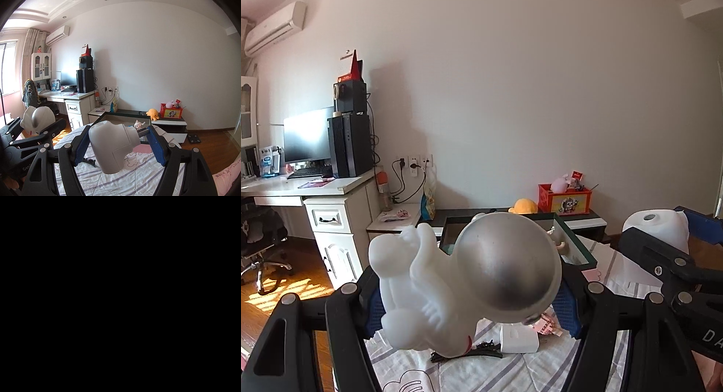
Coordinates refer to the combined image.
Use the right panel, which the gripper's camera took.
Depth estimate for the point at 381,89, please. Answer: Looks like 1315 millimetres.
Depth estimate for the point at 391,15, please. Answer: Looks like 1147 millimetres.
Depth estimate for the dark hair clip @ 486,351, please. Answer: Looks like 244 millimetres.
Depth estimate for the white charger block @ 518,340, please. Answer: Looks like 247 millimetres.
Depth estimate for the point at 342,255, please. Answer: Looks like 1074 millimetres.
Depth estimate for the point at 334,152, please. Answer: Looks like 1080 millimetres.
